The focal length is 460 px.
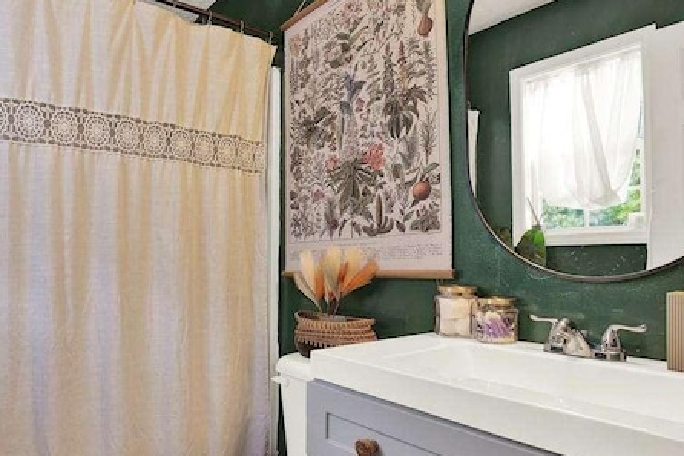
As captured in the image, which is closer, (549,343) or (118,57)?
(549,343)

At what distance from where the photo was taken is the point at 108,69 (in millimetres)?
1573

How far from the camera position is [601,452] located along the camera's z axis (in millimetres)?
603

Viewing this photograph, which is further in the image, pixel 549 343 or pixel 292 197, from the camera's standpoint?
pixel 292 197

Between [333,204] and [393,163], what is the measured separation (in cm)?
30

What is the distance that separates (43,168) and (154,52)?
0.59m

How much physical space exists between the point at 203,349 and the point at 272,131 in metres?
0.96

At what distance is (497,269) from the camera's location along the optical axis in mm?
1267

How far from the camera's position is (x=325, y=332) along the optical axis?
1.43 meters

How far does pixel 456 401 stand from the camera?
0.74m

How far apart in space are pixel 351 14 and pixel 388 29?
0.20m

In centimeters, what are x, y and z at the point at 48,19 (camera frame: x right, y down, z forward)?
(-97, -69, 146)

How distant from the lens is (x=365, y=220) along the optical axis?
5.24 feet

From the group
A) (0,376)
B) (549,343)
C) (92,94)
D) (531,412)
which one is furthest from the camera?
(92,94)

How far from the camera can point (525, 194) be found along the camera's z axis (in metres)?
1.23

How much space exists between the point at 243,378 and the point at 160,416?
1.17ft

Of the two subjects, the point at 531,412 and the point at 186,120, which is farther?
the point at 186,120

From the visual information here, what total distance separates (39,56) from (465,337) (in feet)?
5.15

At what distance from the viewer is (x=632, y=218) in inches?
41.8

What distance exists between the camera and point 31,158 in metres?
1.40

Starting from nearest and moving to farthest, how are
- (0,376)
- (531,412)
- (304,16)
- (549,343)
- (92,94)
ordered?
(531,412), (549,343), (0,376), (92,94), (304,16)

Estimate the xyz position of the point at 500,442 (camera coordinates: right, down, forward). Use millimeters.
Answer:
(235, 324, 697)

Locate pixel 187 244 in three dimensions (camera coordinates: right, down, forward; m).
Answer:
(-0.60, 0.07, 1.70)
